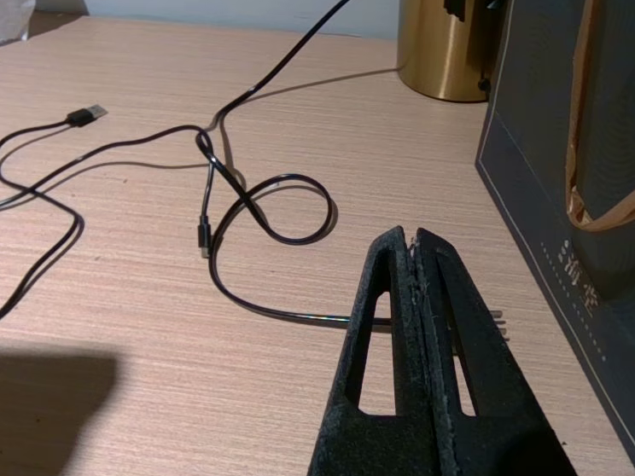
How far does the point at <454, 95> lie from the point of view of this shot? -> 47.8 cm
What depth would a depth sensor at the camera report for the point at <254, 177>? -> 42.1 cm
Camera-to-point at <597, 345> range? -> 27.1 cm
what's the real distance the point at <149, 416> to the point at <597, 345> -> 23.3 cm
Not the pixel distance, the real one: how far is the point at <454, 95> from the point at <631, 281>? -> 28.2 cm
